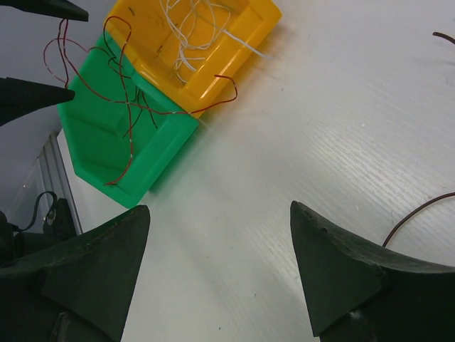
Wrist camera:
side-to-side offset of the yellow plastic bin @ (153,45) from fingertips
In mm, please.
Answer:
91 mm left
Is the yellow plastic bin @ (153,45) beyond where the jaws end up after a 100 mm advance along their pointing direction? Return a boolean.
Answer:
true
